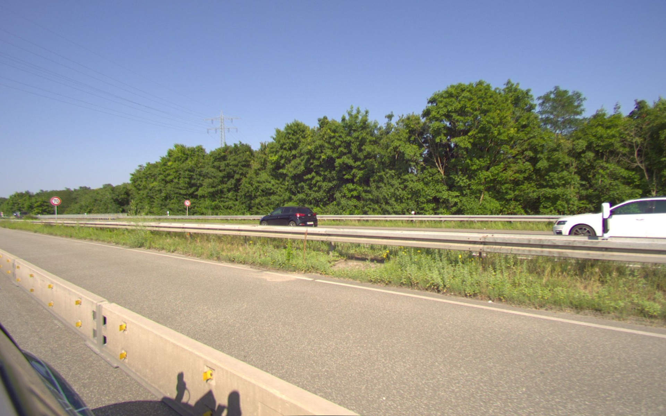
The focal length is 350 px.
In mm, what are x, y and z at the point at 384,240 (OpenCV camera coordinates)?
(1307, 754, 8023)

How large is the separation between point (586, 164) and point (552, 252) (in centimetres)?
2057

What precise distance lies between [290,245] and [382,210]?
18.7 meters

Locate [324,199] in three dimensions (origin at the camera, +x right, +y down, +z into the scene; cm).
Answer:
(-28, -65, 3233)

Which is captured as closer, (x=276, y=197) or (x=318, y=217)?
(x=318, y=217)

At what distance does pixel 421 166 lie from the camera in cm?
2858

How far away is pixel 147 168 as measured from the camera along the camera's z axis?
184ft

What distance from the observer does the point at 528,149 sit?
979 inches

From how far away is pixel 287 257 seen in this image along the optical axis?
31.3 feet

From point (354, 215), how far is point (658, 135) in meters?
20.9

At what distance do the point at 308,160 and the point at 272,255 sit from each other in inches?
909

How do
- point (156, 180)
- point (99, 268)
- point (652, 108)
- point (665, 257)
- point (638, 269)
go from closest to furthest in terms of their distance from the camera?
1. point (665, 257)
2. point (638, 269)
3. point (99, 268)
4. point (652, 108)
5. point (156, 180)

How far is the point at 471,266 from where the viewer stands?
6854mm

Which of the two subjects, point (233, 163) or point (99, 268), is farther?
point (233, 163)

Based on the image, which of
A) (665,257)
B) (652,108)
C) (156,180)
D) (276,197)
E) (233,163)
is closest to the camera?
(665,257)

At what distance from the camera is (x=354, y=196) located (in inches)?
1184

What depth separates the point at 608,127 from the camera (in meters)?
22.1

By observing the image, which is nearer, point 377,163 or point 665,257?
point 665,257

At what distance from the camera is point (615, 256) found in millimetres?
5355

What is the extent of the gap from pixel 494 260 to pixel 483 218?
14.1 metres

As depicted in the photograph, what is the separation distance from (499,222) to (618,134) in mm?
9862

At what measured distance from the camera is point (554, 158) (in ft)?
70.1

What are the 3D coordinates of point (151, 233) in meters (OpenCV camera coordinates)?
(-8.89, 1.30, 17.46)
